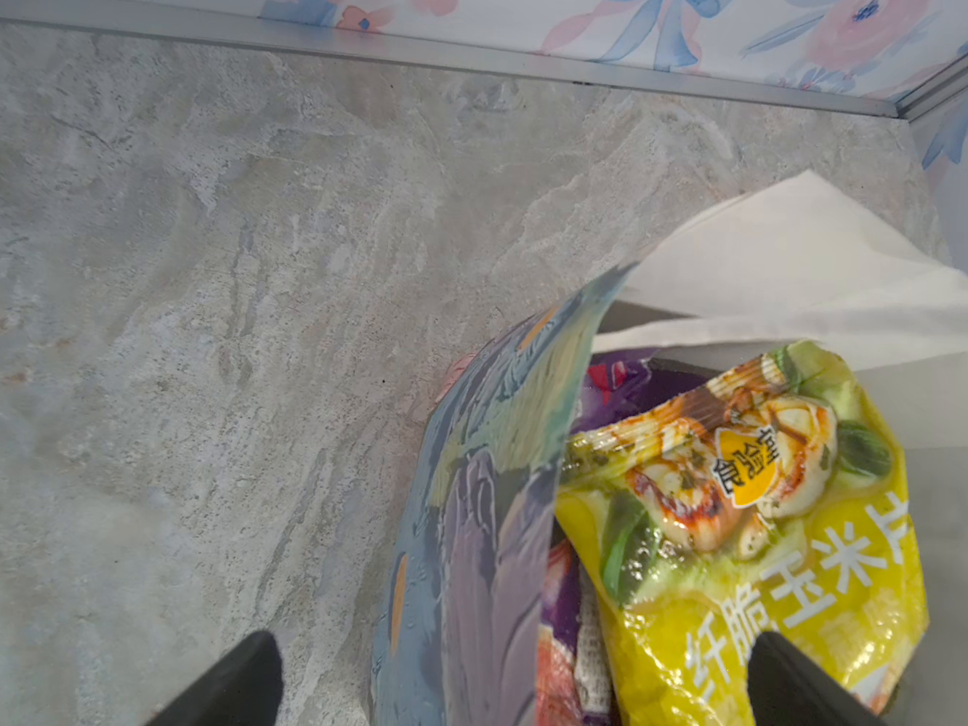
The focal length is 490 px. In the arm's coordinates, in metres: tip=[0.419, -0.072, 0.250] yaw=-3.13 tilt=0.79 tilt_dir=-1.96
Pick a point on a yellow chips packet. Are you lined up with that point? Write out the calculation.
Yellow chips packet: at (732, 506)
Spot straight below the gripper: (376, 555)
Gap right in the picture ≈ 0.073 m
Gap up in the picture ≈ 0.027 m
Picture right, in the arm's axes = (cos(yaw), sin(yaw)) = (cos(-3.13), sin(-3.13)) = (-1.000, -0.012)
Picture up, in the arm's axes = (-sin(yaw), cos(yaw)) = (0.012, -1.000)
Move = gap right × picture right + gap up × picture up = 0.073 × (-1.000, -0.012) + 0.027 × (0.012, -1.000) = (-0.073, -0.028) m
Target = tip + move = (0.419, -0.072) + (-0.073, -0.028) = (0.346, -0.100) m
Distance to move = √((-0.073)² + (-0.028)²) = 0.078 m
Lined up (within 0.02 m)? 0.078 ≥ 0.02, so no
